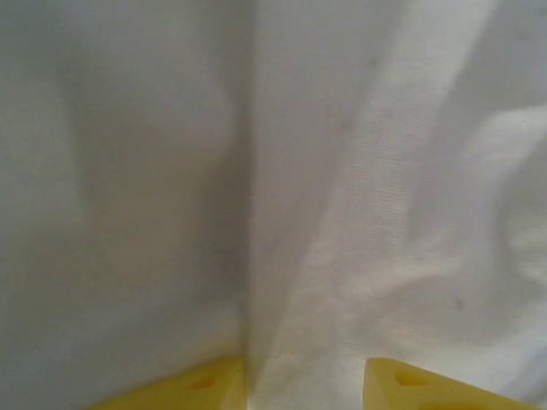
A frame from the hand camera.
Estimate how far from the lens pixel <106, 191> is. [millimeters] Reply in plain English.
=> The camera sees pixel <106, 191> at a depth of 81 mm.
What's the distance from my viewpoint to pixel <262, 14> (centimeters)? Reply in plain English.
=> Measured from the camera, pixel <262, 14> is 8.3 cm away.
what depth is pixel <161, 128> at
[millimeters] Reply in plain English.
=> Pixel <161, 128> has a depth from the camera of 82 mm.
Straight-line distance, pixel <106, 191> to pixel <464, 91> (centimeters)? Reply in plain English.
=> The segment joining pixel <106, 191> and pixel <464, 91> has a length of 7.9 cm.
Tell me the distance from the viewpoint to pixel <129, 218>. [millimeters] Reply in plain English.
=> Along the camera's viewing axis, pixel <129, 218> is 83 mm out.
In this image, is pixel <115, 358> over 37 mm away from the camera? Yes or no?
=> yes
